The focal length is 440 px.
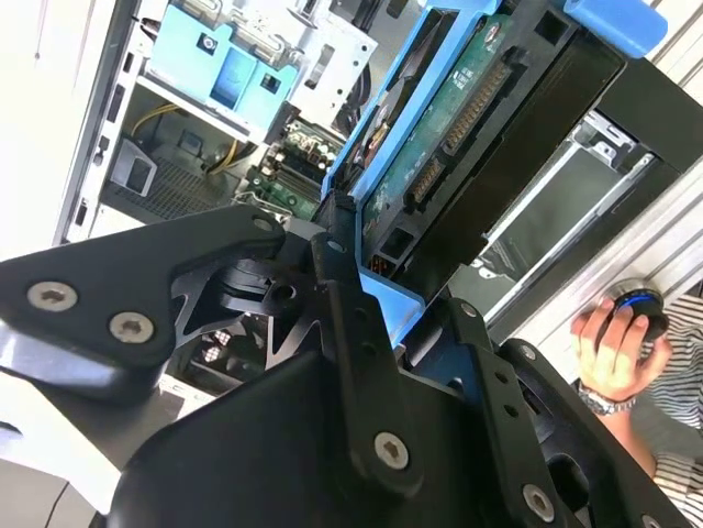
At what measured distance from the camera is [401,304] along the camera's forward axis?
12.5cm

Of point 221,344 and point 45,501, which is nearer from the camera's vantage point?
point 221,344

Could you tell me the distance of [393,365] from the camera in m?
0.080

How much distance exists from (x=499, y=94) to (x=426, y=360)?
7.2 cm

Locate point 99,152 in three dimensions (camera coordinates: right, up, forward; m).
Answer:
(-0.173, 0.076, 0.300)

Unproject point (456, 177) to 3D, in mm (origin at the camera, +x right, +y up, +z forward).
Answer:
(29, 22, 116)

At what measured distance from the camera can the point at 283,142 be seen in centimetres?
44.4

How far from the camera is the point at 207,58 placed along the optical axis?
26.4cm

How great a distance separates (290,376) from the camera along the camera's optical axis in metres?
0.077

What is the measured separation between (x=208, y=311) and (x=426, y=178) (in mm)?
67

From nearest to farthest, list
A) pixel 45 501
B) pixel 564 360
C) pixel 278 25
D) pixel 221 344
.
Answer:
1. pixel 278 25
2. pixel 221 344
3. pixel 564 360
4. pixel 45 501

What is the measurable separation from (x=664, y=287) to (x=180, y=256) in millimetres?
633

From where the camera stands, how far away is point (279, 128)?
32.7 cm

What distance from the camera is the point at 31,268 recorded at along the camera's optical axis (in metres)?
0.067

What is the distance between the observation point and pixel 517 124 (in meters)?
0.107

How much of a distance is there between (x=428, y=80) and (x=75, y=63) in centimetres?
44.5

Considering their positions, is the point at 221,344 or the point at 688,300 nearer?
the point at 221,344

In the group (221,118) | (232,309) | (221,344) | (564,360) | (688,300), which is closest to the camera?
(232,309)

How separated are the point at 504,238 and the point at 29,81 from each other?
0.506 metres

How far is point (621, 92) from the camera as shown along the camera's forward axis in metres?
0.266

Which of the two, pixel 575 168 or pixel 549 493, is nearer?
pixel 549 493

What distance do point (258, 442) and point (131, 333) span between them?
0.025 meters

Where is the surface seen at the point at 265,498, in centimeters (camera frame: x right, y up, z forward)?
(-1.1, -3.1, 5.7)
